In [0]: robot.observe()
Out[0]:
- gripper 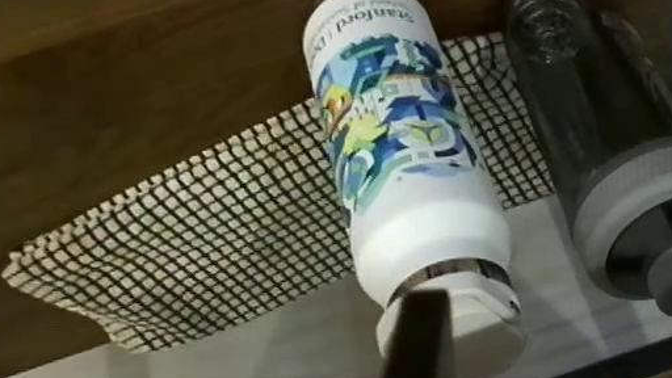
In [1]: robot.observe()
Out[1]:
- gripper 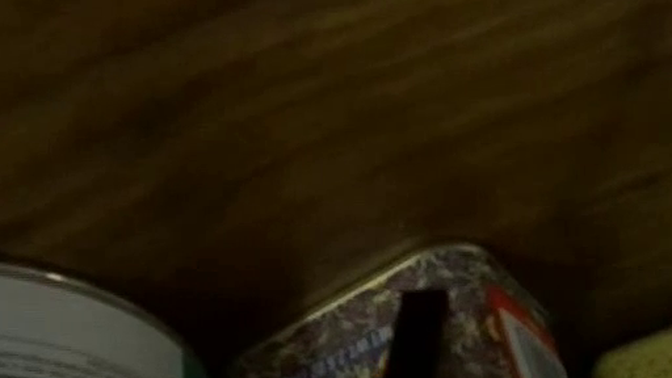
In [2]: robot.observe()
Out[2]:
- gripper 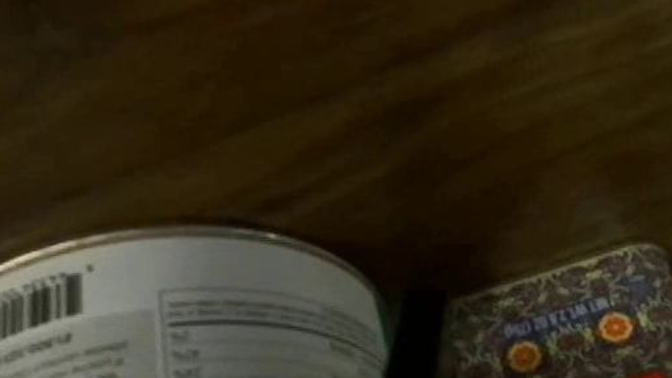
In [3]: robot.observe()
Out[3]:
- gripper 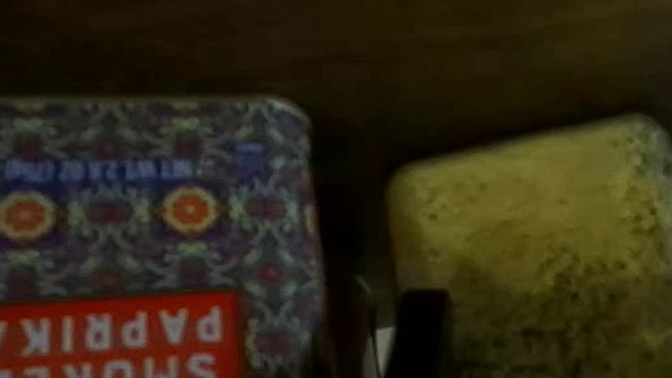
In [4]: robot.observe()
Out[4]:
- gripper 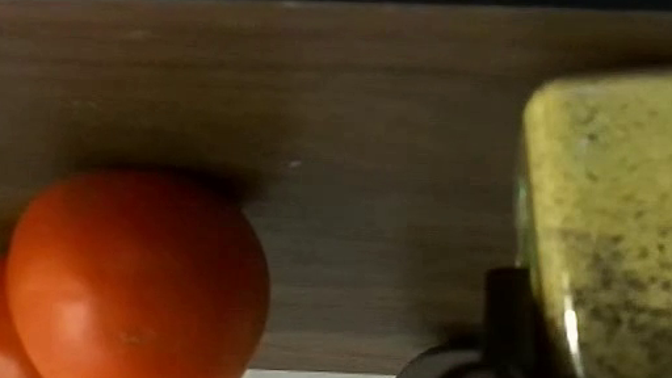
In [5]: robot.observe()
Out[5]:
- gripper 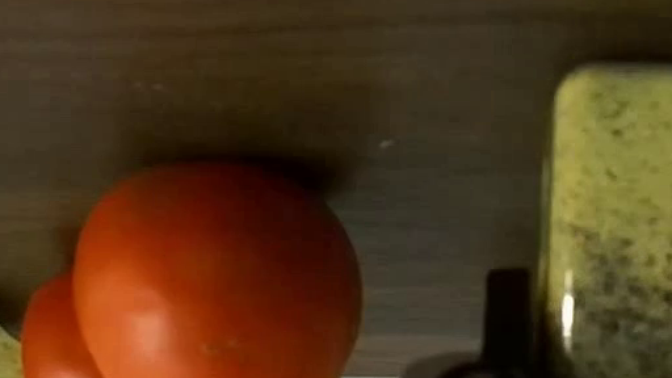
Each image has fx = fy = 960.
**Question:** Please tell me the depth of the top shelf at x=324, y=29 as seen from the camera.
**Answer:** 159 millimetres.

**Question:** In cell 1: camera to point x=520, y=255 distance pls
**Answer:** 186 millimetres.

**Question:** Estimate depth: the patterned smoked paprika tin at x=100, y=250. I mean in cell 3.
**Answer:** 145 millimetres.

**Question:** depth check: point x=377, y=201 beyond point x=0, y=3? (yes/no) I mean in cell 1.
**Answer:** Yes.

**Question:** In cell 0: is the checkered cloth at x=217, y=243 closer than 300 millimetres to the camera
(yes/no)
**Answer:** No.

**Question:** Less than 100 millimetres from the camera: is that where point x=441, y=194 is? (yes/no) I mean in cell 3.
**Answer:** No.

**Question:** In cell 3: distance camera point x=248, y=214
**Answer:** 151 millimetres.

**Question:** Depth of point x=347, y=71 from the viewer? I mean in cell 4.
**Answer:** 184 millimetres.

